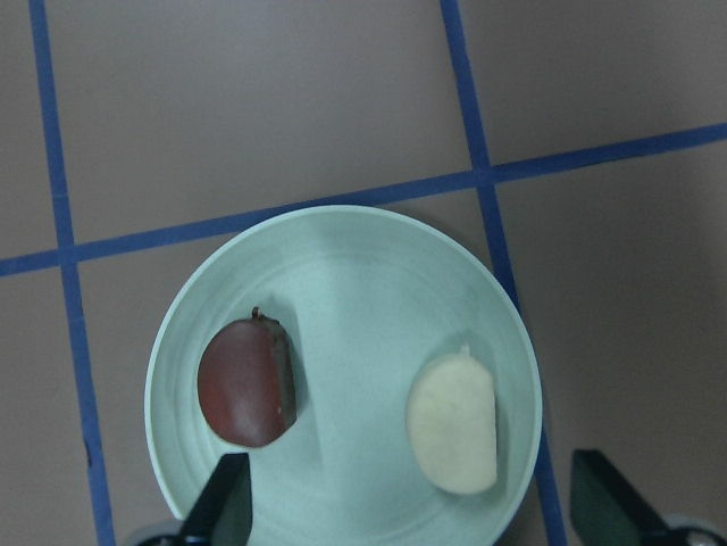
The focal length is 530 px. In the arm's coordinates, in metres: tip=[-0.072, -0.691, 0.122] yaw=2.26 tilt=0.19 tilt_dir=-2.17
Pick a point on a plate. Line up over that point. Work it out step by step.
Plate: pixel (375, 295)
Where the gripper would land: (403, 407)
Gap right in the picture ≈ -0.015 m
Gap up in the picture ≈ 0.056 m
Picture right, in the arm's axes = (cos(yaw), sin(yaw)) = (cos(2.26), sin(2.26)) = (-0.636, 0.772)
Picture up, in the arm's axes = (-sin(yaw), cos(yaw)) = (-0.772, -0.636)
Move = gap right × picture right + gap up × picture up = -0.015 × (-0.636, 0.772) + 0.056 × (-0.772, -0.636) = (-0.034, -0.047) m
Target = tip + move = (-0.072, -0.691) + (-0.034, -0.047) = (-0.106, -0.738) m
Distance to move = √((-0.034)² + (-0.047)²) = 0.058 m
Already lined up (within 0.02 m)? 0.058 ≥ 0.02, so no
